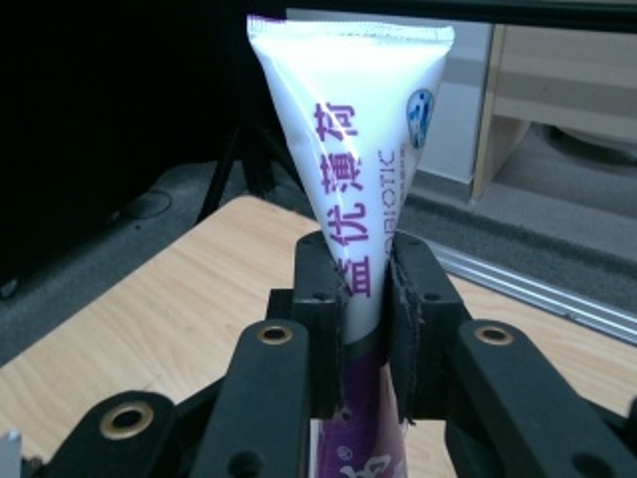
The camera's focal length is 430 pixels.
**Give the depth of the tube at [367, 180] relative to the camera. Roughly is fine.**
The camera is 3 inches from the tube at [367, 180].

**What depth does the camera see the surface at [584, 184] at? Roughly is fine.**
I'd estimate 59 inches.

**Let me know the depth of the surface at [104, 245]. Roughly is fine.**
64 inches from the camera.

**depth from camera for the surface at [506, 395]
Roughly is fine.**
The surface at [506, 395] sits about 2 inches away.

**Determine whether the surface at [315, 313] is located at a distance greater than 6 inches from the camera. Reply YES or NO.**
NO

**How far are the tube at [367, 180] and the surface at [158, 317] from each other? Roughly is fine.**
It comes to 17 inches.

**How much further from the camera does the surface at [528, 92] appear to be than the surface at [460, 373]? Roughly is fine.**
That's about 45 inches.

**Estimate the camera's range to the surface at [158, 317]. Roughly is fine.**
That's 18 inches.

